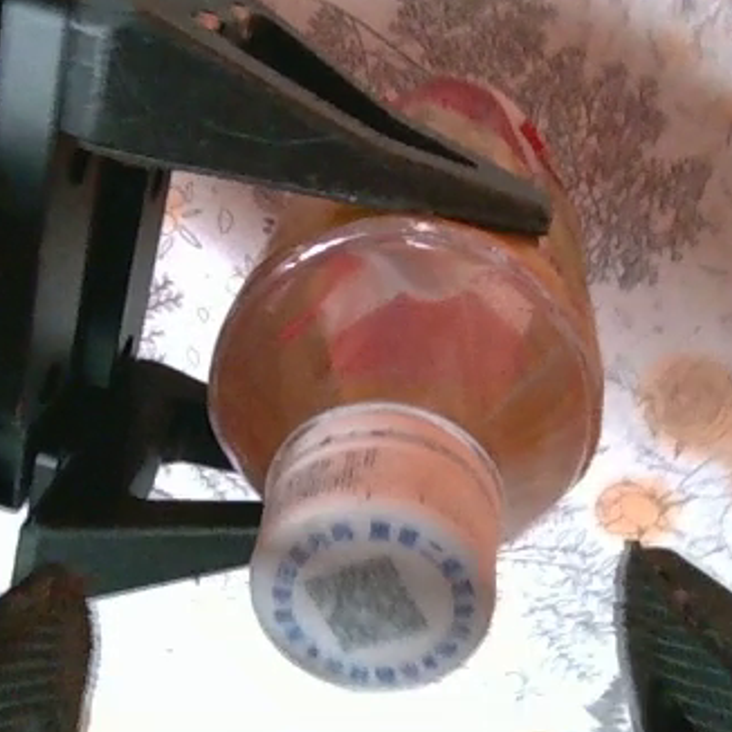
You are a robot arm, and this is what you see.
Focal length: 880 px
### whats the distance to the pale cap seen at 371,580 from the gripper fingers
Close to 5 millimetres.

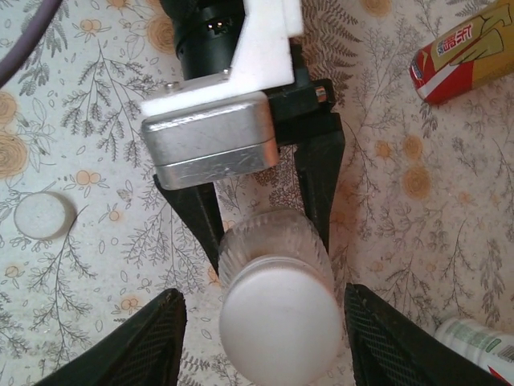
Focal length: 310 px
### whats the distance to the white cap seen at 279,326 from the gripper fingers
Close to 11 millimetres.

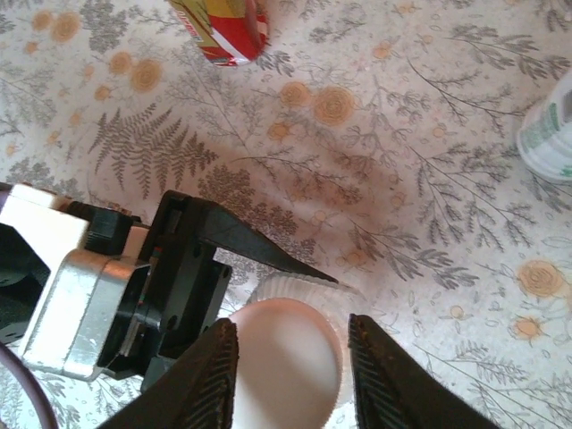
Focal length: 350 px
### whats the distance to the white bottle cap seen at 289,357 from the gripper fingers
Close to 11 millimetres.

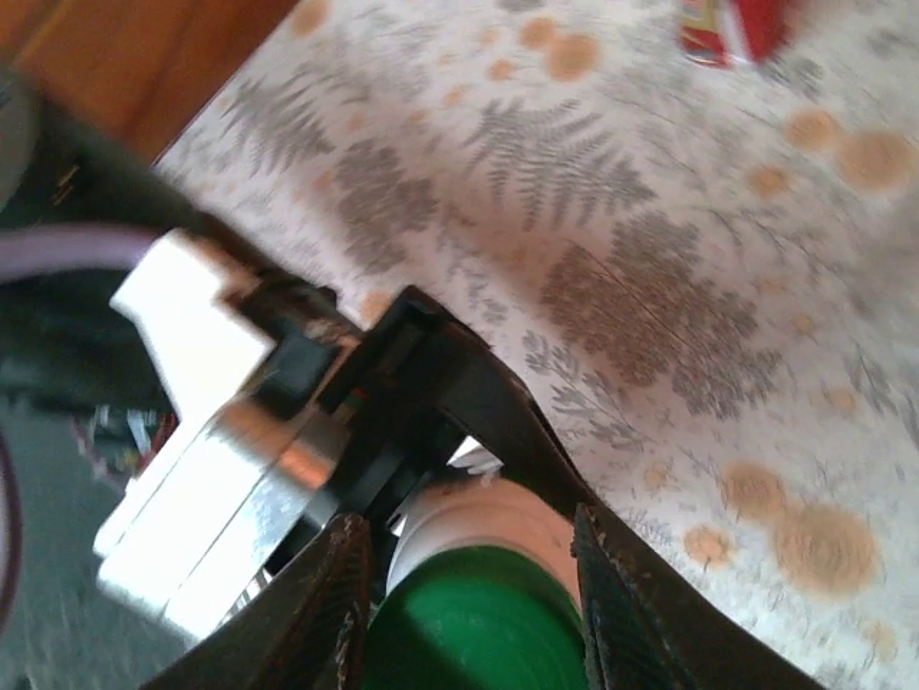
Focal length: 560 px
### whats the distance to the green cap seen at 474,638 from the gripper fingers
Close to 16 millimetres.

